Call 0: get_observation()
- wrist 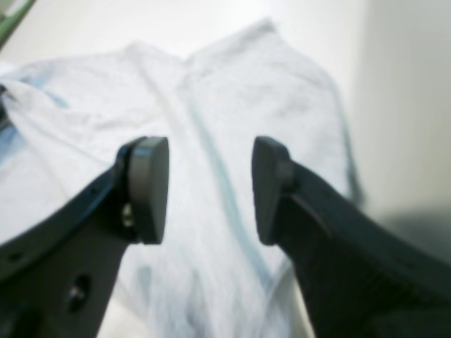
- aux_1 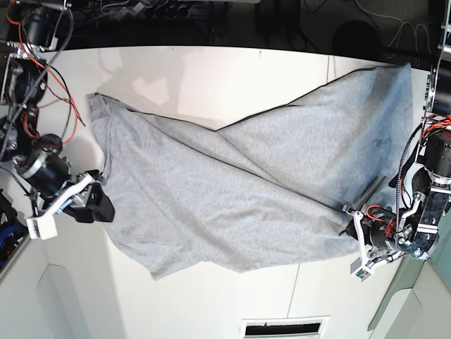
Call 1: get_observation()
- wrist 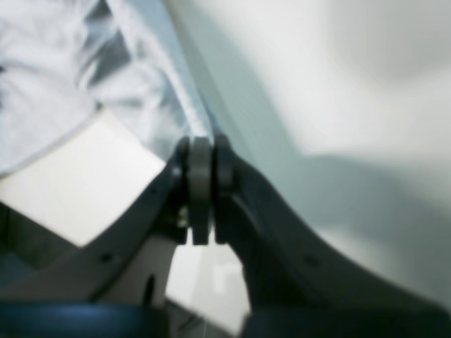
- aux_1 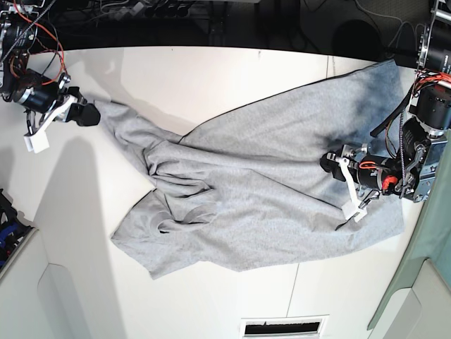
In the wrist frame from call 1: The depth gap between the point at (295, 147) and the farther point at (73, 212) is thirteen centimetres.
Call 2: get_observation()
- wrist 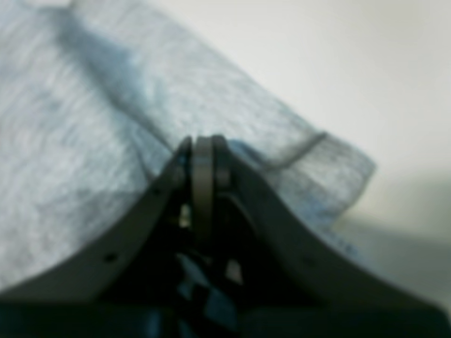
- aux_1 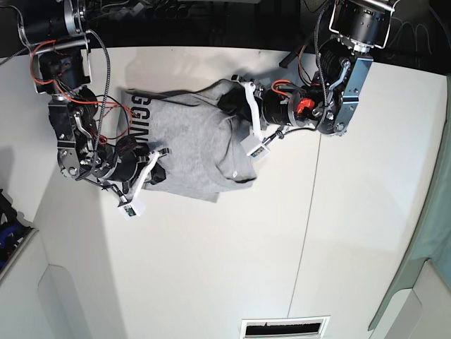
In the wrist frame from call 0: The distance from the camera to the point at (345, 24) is twenty-nine centimetres.
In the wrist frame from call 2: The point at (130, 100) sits fourteen centimetres from the camera.
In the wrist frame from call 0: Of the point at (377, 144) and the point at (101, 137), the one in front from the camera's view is the point at (377, 144).
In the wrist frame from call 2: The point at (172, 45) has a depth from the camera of thirteen centimetres.
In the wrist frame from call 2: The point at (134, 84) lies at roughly fourteen centimetres from the camera.
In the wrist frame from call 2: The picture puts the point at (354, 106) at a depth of twelve centimetres.
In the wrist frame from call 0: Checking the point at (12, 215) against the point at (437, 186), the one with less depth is the point at (437, 186).
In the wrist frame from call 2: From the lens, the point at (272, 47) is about twelve centimetres away.
